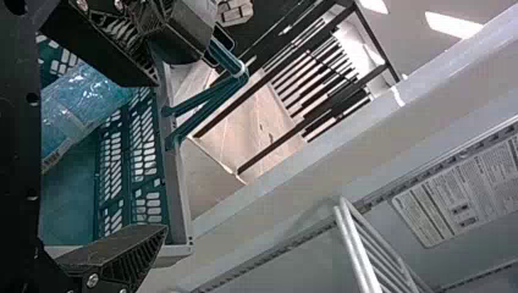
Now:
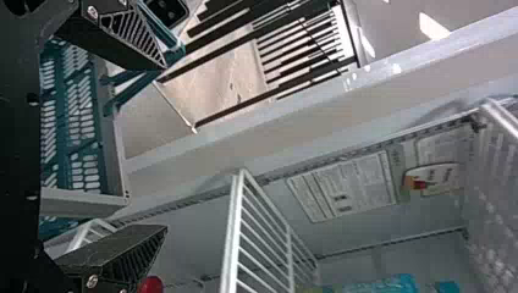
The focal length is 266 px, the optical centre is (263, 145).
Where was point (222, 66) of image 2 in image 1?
[248, 110]
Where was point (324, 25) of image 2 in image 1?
[331, 49]
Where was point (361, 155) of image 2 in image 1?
[485, 147]
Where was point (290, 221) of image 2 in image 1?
[400, 252]
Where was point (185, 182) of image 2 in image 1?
[270, 229]
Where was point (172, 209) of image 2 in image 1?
[258, 264]
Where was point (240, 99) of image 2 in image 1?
[272, 138]
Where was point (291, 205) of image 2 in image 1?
[399, 231]
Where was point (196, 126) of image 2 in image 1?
[238, 173]
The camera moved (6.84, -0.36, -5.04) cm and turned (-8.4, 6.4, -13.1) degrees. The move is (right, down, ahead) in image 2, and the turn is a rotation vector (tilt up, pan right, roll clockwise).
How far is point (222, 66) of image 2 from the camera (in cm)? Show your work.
In image 1: (248, 110)
Lens distortion: small
Without the rotation = (248, 110) rotated by (8.4, -6.4, 13.1) degrees = (230, 63)
Shift in x = 230 - 222 = 8 px, too small to triangulate
Depth ≈ 203.4 cm
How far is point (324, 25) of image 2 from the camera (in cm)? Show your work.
In image 1: (331, 49)
Lens distortion: small
Without the rotation = (331, 49) rotated by (8.4, -6.4, 13.1) degrees = (328, 22)
Shift in x = 328 - 324 = 4 px, too small to triangulate
Depth ≈ 411.0 cm
